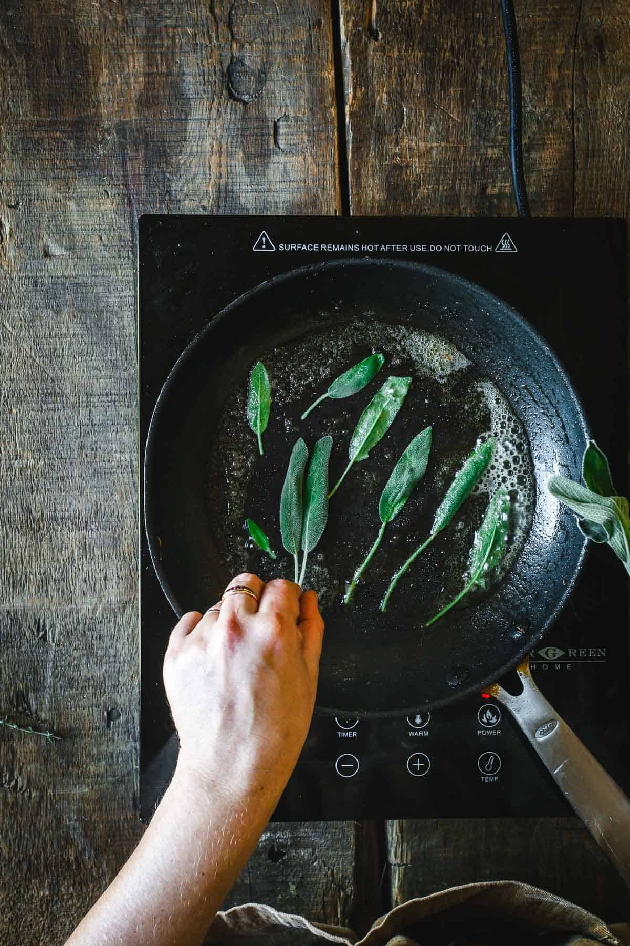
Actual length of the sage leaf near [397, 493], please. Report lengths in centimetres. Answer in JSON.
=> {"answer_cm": 12.1}
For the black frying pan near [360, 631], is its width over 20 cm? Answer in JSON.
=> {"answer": true}
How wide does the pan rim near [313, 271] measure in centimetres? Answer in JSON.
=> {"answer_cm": 27.4}
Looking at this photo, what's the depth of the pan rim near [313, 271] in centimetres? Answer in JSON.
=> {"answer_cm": 52.7}
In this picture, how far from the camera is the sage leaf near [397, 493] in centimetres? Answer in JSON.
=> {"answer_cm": 54.1}
